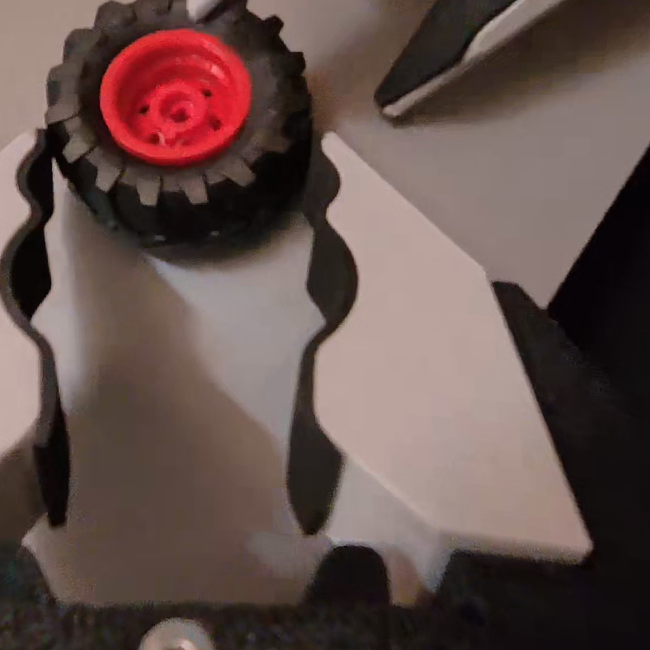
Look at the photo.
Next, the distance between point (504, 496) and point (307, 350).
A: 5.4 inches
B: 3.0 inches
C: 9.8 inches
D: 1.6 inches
B
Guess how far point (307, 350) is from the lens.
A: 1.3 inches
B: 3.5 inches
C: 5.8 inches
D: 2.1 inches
C
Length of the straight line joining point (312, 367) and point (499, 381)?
0.9 inches
